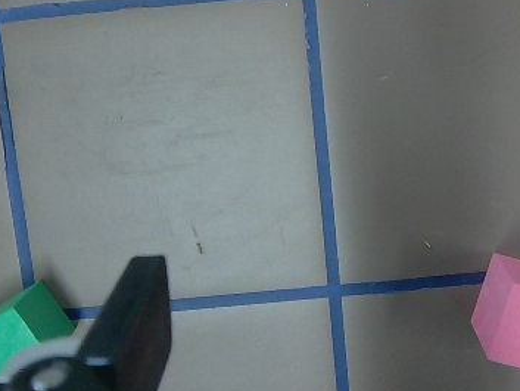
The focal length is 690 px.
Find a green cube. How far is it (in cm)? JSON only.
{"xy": [30, 319], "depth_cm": 49.8}
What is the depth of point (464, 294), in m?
0.536
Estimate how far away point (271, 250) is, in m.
0.531
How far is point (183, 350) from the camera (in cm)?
54.1
